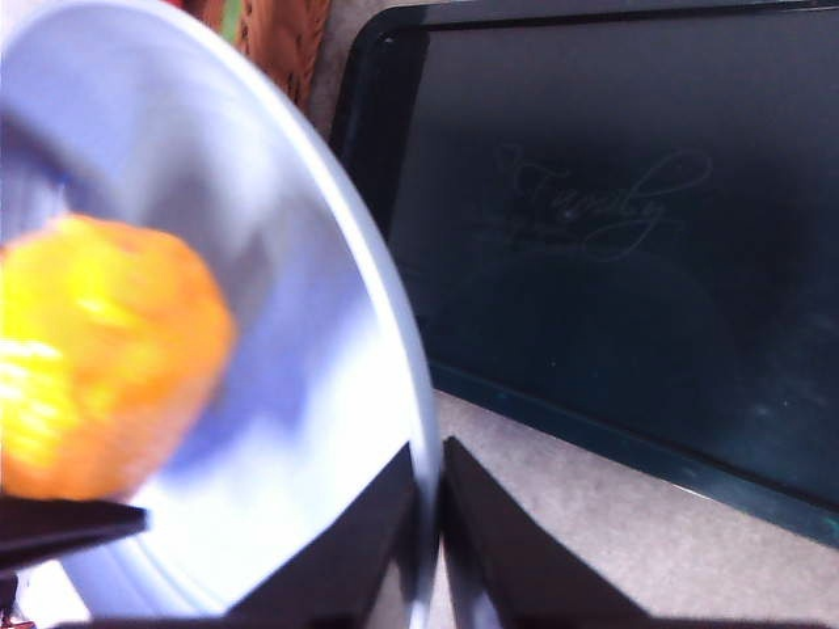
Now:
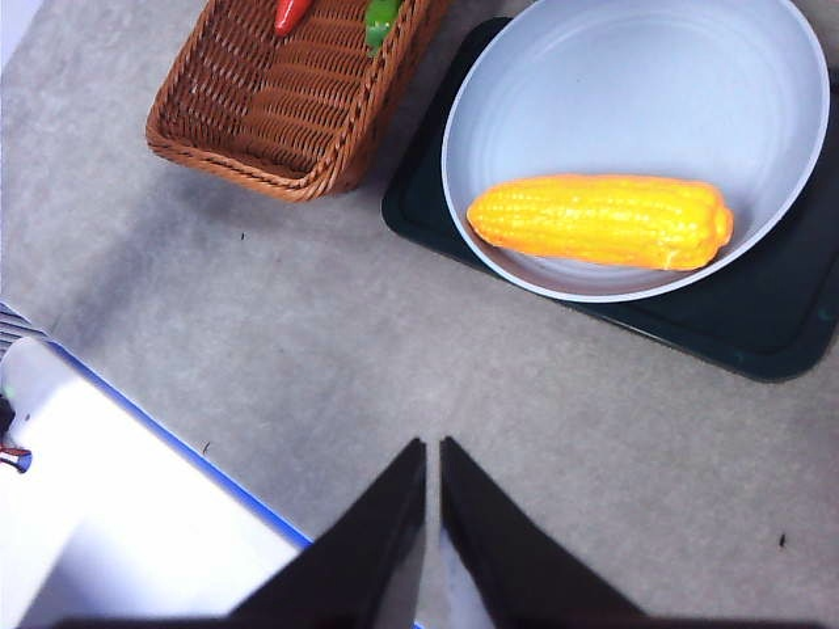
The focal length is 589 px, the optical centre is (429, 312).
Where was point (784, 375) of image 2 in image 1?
out of view
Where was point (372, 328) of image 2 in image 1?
hidden
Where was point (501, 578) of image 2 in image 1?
on the gripper
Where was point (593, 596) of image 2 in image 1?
on the gripper
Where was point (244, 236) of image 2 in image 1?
hidden
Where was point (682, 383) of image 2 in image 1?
[742, 560]
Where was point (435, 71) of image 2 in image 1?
[328, 104]
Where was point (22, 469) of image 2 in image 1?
out of view
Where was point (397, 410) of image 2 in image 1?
hidden
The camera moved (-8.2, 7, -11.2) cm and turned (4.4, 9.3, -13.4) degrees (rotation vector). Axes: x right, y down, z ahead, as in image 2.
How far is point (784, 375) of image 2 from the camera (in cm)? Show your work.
Same point in image 1: out of view, so can't triangulate
Estimated depth ≈ 27.1 cm
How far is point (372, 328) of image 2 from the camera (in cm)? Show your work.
Same point in image 1: hidden, so can't triangulate
Estimated depth ≈ 38.2 cm
